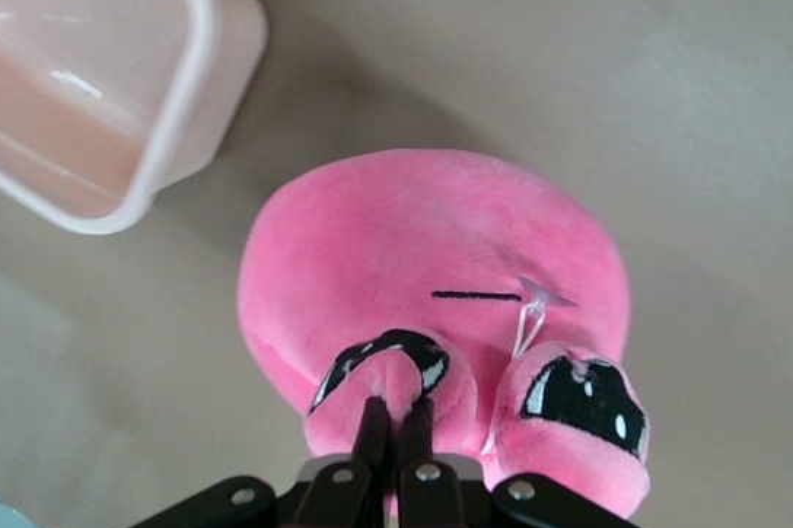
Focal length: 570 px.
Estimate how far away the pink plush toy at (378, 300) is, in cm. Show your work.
Physical size ≈ 15.4 cm
Edge pixels: (240, 273), (623, 349)
Apparent size = √((623 - 240)² + (349 - 273)²) = 390 px
Depth = focal length × physical size / apparent size = 570 × 15.4 / 390 = 22.5 cm
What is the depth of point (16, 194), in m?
0.429
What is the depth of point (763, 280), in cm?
47.8
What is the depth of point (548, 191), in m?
0.232
